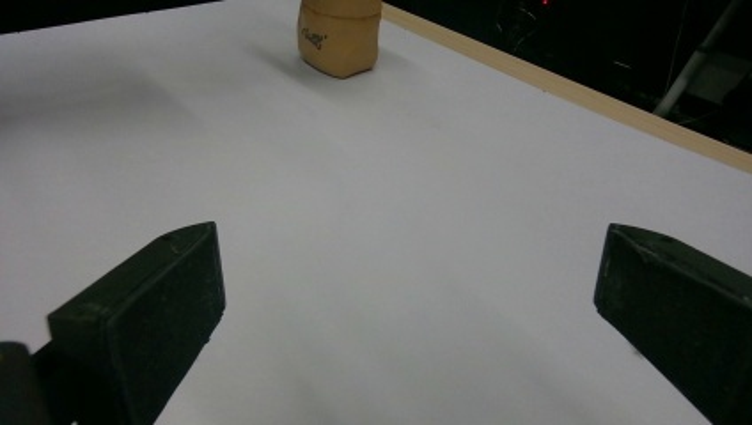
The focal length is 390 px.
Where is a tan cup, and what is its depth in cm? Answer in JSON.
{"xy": [339, 36], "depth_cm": 34.8}
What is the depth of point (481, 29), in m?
1.650
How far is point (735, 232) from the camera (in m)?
0.257
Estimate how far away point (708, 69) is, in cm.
126.6
